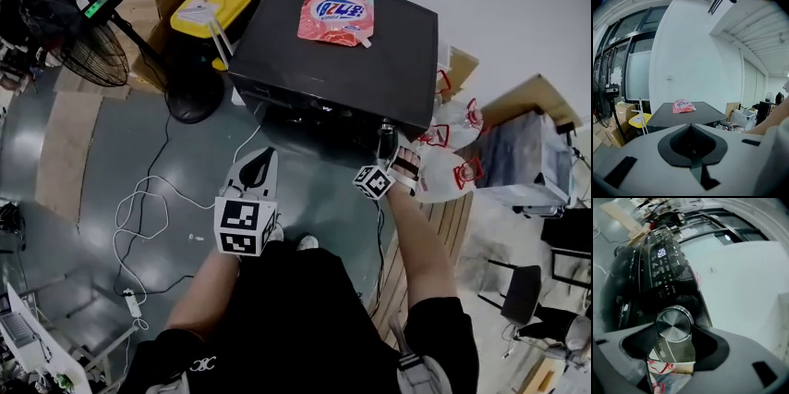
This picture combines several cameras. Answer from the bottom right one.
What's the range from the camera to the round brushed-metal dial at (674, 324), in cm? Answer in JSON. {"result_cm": 9.0}
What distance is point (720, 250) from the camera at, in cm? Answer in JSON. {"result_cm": 92.2}
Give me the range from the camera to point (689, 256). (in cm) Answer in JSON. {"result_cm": 136.1}
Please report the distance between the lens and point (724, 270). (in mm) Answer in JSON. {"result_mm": 881}
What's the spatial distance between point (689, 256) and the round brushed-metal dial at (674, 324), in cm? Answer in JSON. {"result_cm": 160.4}
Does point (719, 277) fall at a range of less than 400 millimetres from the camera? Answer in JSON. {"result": false}
